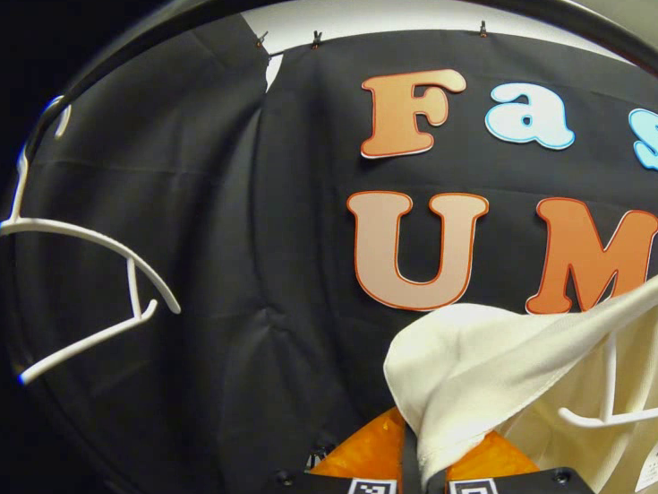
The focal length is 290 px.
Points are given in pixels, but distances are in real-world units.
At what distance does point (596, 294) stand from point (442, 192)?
509 millimetres

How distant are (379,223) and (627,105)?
36.29 inches

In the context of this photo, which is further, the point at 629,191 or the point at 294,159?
the point at 294,159

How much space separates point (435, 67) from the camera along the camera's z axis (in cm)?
69.3

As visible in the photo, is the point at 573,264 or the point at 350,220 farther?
the point at 350,220

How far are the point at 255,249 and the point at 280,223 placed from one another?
0.368ft

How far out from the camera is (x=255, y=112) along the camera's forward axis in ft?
2.907

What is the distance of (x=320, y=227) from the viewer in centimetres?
81.7

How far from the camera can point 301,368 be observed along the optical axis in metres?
0.773

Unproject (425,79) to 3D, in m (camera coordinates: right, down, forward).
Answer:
(0.239, -0.594, 0.708)

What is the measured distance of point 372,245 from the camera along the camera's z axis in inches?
29.02

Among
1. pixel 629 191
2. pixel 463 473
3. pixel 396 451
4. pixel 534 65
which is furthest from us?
pixel 534 65

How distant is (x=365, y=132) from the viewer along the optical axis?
30.38 inches

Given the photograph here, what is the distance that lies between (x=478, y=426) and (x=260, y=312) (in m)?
0.738

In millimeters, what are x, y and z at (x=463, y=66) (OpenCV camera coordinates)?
(343, -655, 656)

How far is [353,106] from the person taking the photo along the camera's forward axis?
2.612 ft

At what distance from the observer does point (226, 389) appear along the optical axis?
634mm

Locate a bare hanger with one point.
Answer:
[94,235]
